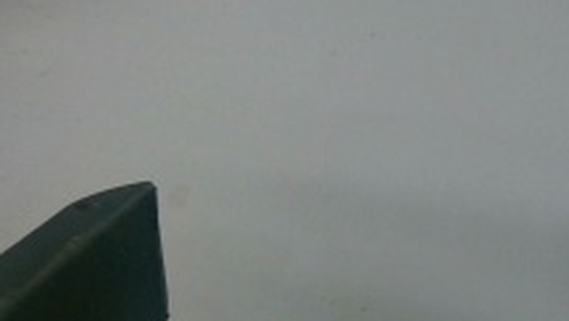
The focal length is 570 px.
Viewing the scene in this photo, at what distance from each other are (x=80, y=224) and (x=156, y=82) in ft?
0.419

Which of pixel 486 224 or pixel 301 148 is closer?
pixel 486 224

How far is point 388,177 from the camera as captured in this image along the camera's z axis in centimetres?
15.1

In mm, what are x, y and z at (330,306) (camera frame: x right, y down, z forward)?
(11, 34, 133)

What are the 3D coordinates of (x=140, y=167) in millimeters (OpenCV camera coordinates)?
(-41, 2, 179)

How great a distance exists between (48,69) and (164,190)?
0.083 m

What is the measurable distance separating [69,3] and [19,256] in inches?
7.74

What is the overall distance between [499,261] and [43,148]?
0.144 m

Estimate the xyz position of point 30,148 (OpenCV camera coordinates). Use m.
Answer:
(-0.079, -0.004, 0.197)

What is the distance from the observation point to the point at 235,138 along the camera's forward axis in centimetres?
17.6

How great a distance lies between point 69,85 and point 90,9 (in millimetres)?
45

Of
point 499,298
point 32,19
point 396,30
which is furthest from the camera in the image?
point 32,19

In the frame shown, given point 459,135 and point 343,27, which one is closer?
point 459,135

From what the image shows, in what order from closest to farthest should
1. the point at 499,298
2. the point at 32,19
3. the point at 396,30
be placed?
the point at 499,298 → the point at 396,30 → the point at 32,19

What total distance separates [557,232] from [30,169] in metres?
0.155

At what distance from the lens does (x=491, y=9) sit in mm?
182

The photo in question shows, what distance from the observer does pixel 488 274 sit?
0.416 ft

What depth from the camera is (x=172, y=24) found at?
22.2 centimetres

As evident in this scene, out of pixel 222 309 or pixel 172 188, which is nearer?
pixel 222 309

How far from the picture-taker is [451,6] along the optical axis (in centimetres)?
18.9

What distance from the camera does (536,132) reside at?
0.147 m

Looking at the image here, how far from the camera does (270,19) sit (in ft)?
0.685

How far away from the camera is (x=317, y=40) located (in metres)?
0.195
